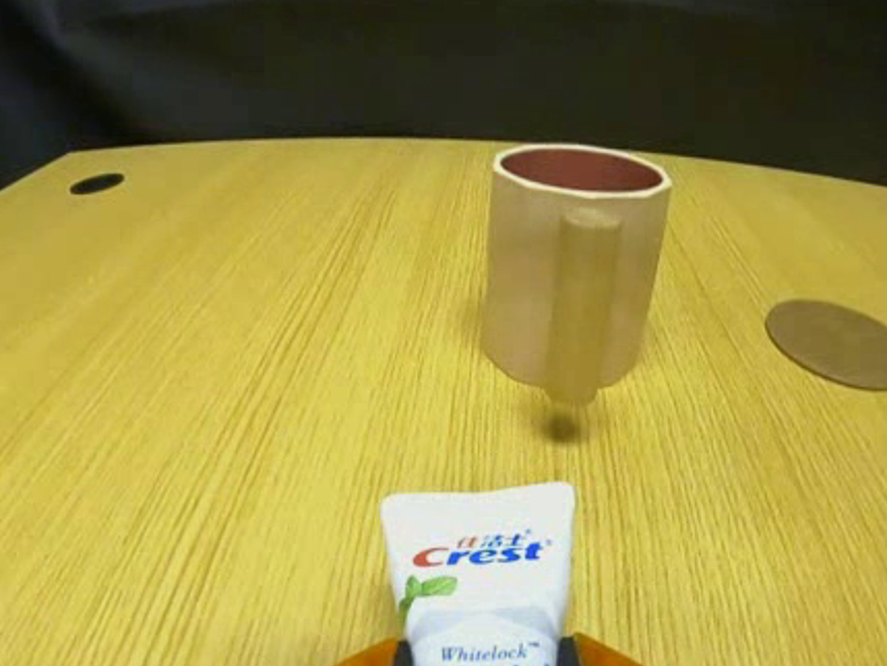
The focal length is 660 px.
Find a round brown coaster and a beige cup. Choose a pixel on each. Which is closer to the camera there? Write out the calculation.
Round brown coaster: pixel (840, 342), depth ≈ 32.7 cm
Beige cup: pixel (573, 197), depth ≈ 23.0 cm
Compare the depths: 23.0 < 32.7
Closer: beige cup
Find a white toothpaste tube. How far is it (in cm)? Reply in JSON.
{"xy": [472, 542], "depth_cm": 15.3}
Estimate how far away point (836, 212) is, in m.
0.50
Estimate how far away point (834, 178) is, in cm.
59.2
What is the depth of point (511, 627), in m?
0.14
